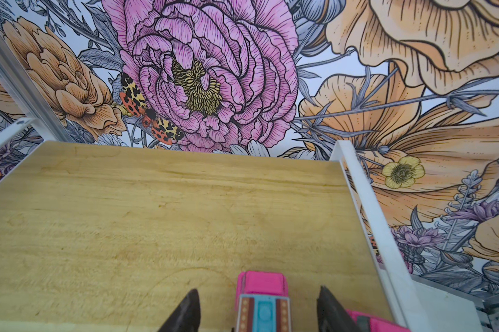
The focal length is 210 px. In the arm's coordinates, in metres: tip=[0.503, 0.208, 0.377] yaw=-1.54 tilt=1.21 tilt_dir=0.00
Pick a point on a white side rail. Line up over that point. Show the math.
White side rail: at (409, 313)
Where the gripper would land: (256, 299)
Gap right in the picture ≈ 0.077 m
Gap up in the picture ≈ -0.004 m
Picture right, in the arm's axes = (cos(yaw), sin(yaw)) = (cos(-1.54), sin(-1.54)) = (0.031, -1.000)
Picture up, in the arm's axes = (-sin(yaw), cos(yaw)) = (1.000, 0.031)
Move = gap right · picture right + gap up · picture up = 0.077 · (0.031, -1.000) + (-0.004) · (1.000, 0.031) = (-0.002, -0.077) m
New position = tip + move = (0.503, 0.208) + (-0.002, -0.077) = (0.501, 0.131) m
Length of the move = √((-0.002)² + (-0.077)²) = 0.077 m
Lined up already (within 0.02 m)? 0.077 ≥ 0.02, so no
